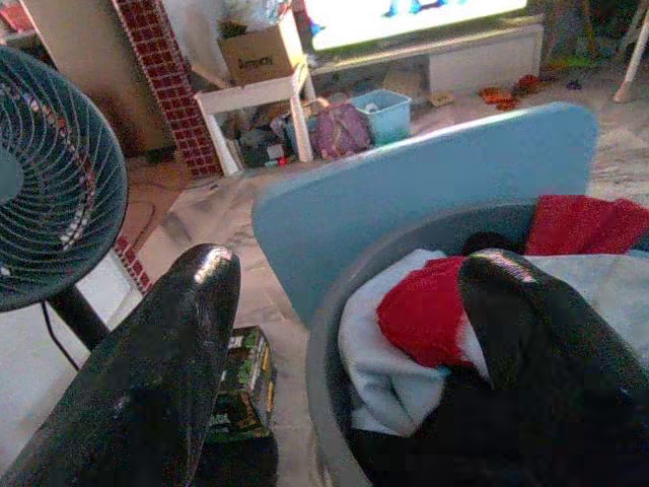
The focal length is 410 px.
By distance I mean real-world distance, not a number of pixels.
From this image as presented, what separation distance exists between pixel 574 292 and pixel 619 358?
0.58 inches

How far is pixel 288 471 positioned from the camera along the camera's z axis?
33.01 inches

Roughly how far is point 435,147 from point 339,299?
19.1cm

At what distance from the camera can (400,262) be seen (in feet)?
1.238

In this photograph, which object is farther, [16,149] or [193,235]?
[193,235]

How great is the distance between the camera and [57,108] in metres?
0.440

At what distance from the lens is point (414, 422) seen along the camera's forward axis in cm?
24.1

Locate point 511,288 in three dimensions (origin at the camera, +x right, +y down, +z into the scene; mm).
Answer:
(37, 9, 81)

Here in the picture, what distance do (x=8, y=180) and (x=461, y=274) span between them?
1.538 feet

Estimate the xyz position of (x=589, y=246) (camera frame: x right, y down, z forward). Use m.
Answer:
(0.215, 0.003, 0.328)

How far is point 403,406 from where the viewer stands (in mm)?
255

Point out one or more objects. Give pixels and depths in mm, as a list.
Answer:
- laundry basket [331,355]: 291 mm

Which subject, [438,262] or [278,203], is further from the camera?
[278,203]

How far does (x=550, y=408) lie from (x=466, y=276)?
39 millimetres

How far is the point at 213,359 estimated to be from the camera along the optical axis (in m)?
0.082

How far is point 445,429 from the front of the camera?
218 mm

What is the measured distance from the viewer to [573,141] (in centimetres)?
42.8

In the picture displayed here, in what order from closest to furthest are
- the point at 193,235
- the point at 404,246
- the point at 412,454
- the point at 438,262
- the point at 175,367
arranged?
the point at 175,367, the point at 412,454, the point at 438,262, the point at 404,246, the point at 193,235
